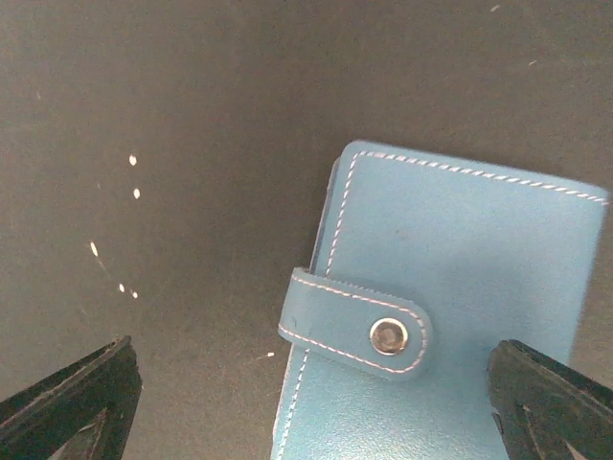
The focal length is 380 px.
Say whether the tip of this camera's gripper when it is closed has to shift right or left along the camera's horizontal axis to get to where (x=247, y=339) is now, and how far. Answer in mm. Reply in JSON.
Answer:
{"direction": "left", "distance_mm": 23}

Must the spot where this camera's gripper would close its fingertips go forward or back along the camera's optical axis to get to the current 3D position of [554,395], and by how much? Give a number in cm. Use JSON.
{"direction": "back", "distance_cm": 2.7}

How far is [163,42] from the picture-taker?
156 millimetres

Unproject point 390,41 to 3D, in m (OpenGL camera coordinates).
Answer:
(0.031, 0.068, -0.133)

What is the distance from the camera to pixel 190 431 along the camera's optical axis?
14.4 centimetres

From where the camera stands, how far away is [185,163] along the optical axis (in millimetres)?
150

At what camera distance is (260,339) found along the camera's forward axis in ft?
0.46

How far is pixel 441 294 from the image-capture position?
0.11m

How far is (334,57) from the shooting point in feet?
0.45

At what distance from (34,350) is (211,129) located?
12.5cm

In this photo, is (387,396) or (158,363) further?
(158,363)

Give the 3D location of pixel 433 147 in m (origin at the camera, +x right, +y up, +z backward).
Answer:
(0.045, 0.029, -0.127)

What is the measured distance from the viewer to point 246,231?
142mm

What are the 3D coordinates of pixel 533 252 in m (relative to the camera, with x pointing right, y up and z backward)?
(0.063, -0.006, -0.101)

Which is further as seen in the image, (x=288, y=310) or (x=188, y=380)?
(x=188, y=380)

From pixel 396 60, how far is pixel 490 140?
43 mm

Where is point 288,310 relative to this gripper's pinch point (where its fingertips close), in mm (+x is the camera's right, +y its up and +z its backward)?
(-7, 9, -22)

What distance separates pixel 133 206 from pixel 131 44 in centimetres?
7.0

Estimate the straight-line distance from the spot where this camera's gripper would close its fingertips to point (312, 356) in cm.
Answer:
2.0

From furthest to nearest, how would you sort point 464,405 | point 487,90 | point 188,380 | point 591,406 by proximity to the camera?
point 188,380 → point 487,90 → point 464,405 → point 591,406

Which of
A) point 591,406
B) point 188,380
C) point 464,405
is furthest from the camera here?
point 188,380

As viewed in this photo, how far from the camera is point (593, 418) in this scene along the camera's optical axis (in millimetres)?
60

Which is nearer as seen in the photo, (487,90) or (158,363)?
(487,90)

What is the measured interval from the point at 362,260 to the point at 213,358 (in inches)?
2.85

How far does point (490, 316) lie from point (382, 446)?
4.9 cm

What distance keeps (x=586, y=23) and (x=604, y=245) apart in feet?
0.23

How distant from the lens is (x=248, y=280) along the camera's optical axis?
0.463 feet
